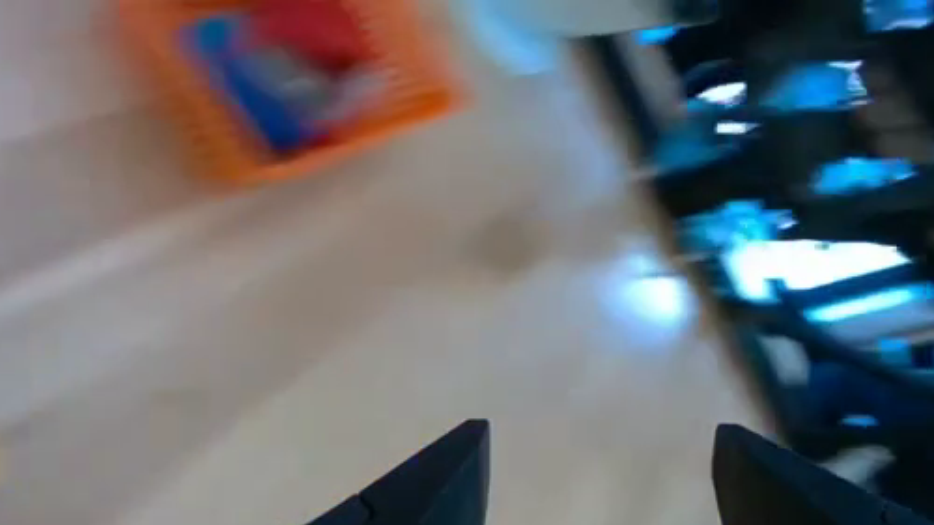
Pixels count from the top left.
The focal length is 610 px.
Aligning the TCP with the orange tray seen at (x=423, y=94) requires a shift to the left.
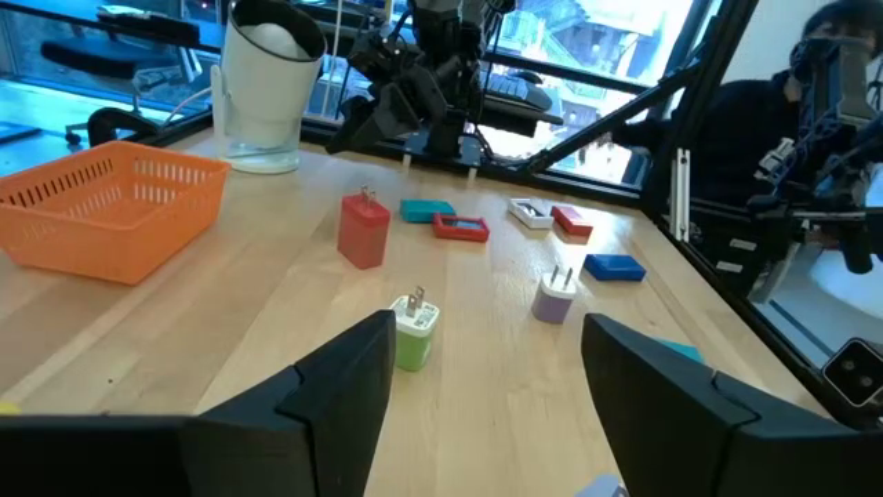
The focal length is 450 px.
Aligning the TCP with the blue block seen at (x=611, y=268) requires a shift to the right.
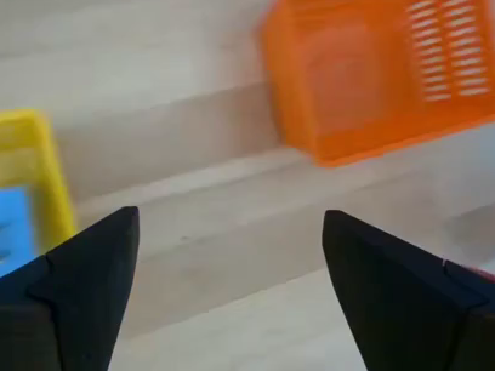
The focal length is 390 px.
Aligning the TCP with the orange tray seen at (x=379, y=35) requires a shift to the right.
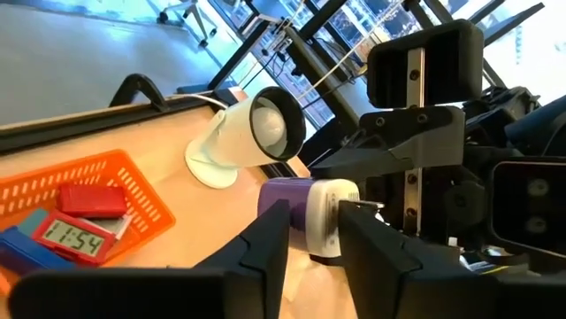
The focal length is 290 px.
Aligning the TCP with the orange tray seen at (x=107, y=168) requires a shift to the left.
